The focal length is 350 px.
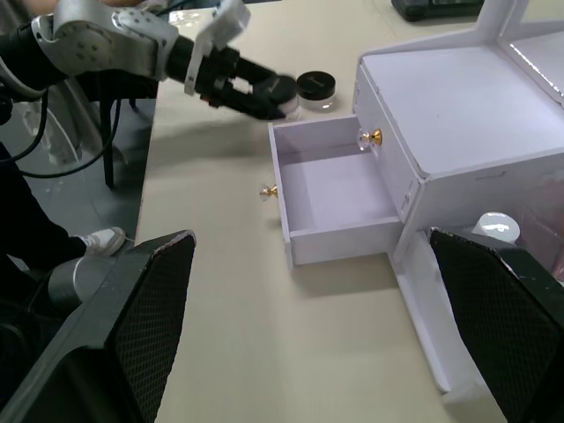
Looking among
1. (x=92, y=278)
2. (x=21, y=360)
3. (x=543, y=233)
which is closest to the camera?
(x=543, y=233)

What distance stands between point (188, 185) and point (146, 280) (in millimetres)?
333

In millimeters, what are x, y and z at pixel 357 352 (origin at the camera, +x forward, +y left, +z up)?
(274, -58, -115)

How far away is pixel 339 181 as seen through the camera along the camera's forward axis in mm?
364

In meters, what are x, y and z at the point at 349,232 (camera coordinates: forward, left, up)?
(0.281, -0.053, -0.019)

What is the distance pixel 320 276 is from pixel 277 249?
0.160ft

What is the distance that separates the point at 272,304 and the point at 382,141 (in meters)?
0.167

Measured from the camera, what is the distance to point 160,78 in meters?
0.385

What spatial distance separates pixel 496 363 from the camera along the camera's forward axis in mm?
74

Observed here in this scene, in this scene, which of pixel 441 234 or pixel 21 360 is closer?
pixel 441 234

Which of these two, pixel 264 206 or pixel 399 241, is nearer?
pixel 399 241

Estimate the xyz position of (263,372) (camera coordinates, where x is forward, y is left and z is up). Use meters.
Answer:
(0.268, 0.016, -0.127)

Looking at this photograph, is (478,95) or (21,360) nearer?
(478,95)

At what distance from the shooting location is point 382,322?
28.7 centimetres

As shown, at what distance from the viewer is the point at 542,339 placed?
0.061m

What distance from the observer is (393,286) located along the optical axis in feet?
1.004

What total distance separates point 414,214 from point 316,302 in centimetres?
11.4

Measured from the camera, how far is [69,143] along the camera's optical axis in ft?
3.960

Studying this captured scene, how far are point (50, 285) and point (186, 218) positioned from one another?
251 millimetres

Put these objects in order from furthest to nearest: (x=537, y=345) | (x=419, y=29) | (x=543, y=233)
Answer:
(x=419, y=29) > (x=543, y=233) > (x=537, y=345)

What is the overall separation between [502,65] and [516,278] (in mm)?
307

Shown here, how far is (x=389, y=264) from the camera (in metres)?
0.320

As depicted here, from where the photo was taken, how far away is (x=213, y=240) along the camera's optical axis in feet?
1.131
